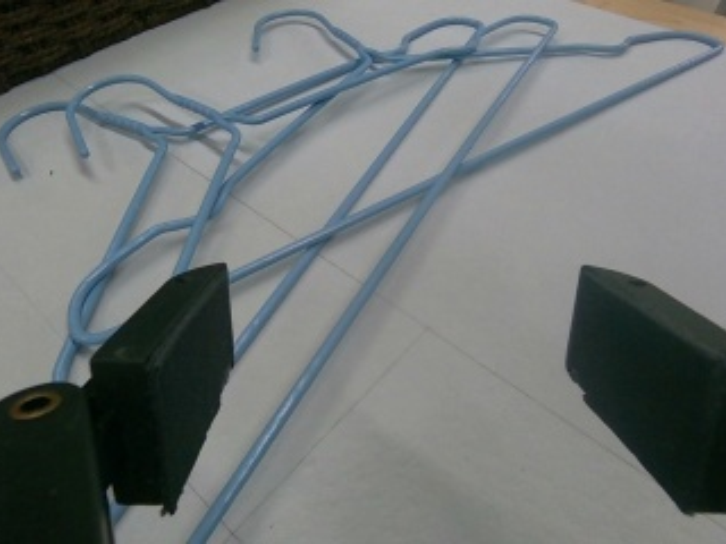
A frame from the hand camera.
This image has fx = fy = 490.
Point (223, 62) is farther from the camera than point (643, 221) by 9.1 cm.
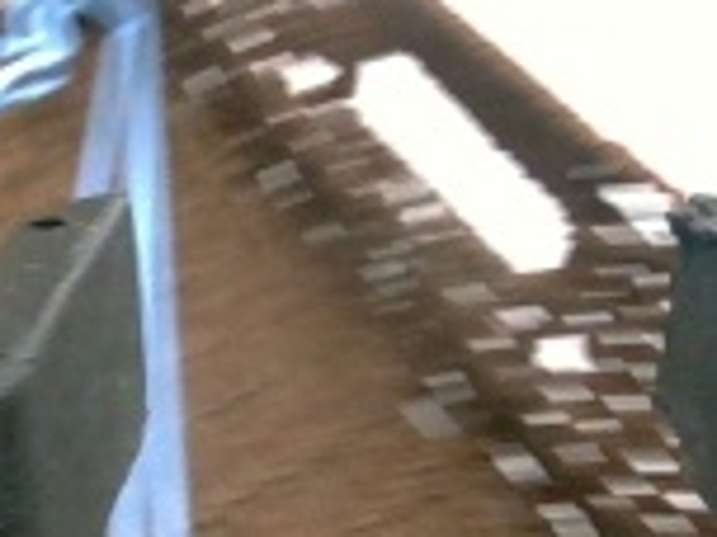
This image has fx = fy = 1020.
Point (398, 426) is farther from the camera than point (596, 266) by 5.6 cm.
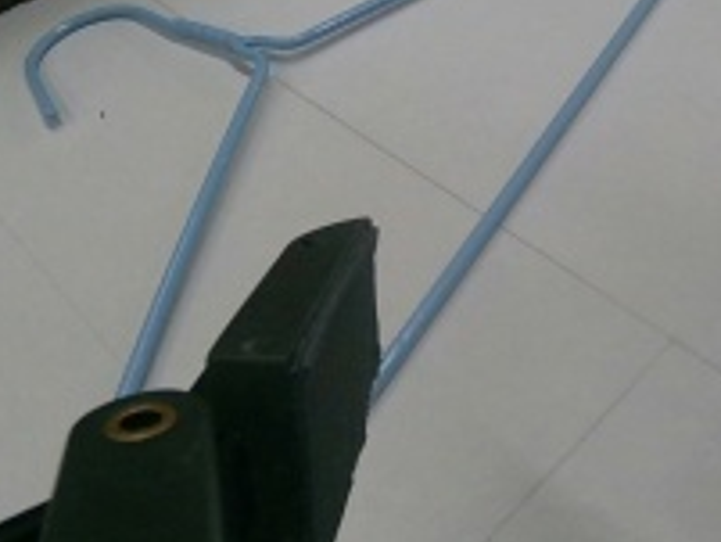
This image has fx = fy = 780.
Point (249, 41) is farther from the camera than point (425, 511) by 11.3 cm.
